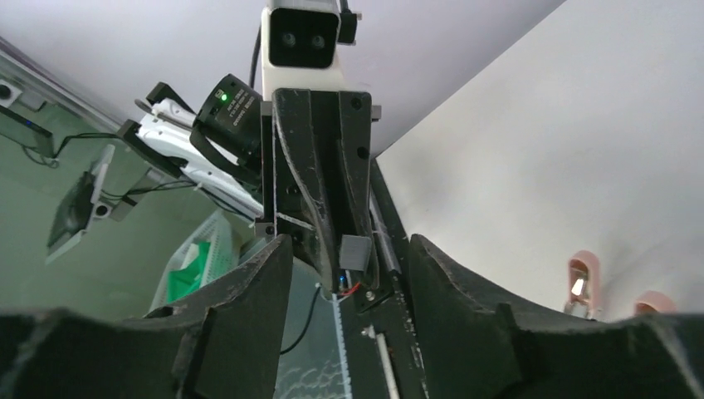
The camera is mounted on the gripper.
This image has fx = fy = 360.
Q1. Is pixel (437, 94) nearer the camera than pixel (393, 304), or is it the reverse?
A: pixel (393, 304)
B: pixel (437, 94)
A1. A

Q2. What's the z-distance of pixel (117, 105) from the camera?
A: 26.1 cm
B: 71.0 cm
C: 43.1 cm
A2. B

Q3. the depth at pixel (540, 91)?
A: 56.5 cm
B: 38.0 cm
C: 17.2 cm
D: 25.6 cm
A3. A

